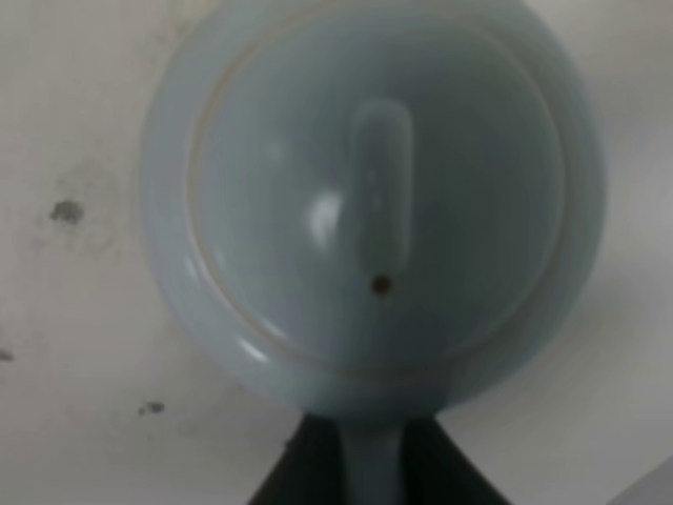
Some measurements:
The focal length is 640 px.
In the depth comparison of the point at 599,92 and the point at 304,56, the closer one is the point at 304,56.
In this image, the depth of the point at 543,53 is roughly 19.9 centimetres.
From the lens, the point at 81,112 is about 18.9 centimetres away.
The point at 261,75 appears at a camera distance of 18.0 centimetres.
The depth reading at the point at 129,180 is 20.4 centimetres.
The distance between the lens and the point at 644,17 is 19.6 centimetres.
